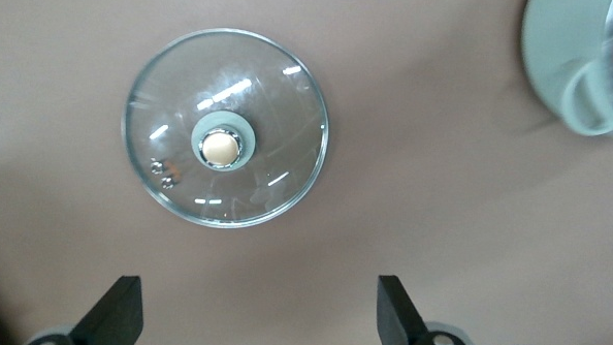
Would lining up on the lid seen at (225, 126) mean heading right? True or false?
False.
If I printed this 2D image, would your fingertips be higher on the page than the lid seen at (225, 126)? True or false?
False.
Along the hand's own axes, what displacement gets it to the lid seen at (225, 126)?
Left 2.2 inches, up 1.8 inches, forward 11.0 inches.
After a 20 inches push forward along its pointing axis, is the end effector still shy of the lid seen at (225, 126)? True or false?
False.
